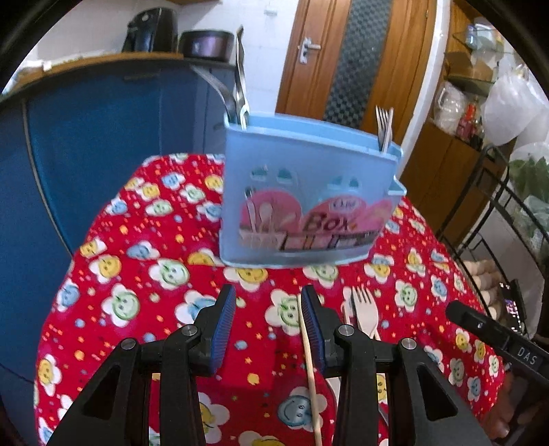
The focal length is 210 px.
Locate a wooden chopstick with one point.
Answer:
[309, 357]

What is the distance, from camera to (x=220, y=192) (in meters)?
0.311

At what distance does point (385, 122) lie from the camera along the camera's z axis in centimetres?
19.7

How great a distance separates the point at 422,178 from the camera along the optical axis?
91.2cm

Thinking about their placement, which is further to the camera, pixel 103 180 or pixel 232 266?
pixel 103 180

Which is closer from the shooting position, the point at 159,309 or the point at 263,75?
the point at 159,309

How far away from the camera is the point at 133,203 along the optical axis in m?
0.259

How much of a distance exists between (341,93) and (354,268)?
1254 mm

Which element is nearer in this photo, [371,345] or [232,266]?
[371,345]

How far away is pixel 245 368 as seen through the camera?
135 mm

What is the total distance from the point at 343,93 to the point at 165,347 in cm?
140.1

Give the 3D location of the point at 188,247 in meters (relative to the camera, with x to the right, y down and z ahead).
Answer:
(-0.091, 0.014, 0.223)

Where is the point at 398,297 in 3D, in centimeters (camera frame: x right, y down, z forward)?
(14.5, 7.1, 20.1)

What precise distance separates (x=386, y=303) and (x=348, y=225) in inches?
3.81

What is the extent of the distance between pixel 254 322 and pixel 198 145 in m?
1.004

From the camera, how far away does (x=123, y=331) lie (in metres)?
0.129

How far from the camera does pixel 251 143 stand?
0.131 m

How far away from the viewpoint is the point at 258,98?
114.5 centimetres
